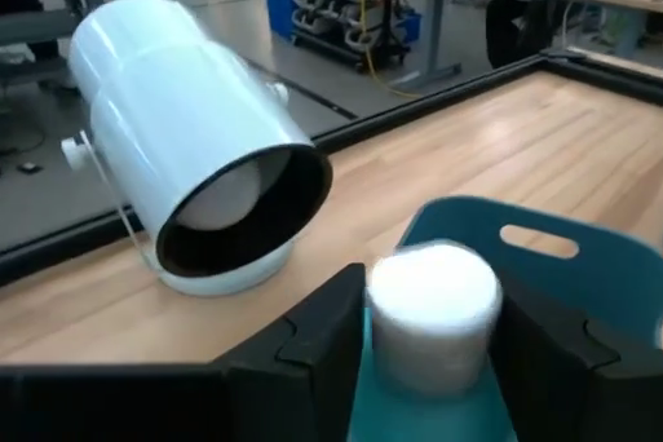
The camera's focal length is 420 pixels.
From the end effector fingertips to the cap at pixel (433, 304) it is 0.023 metres.
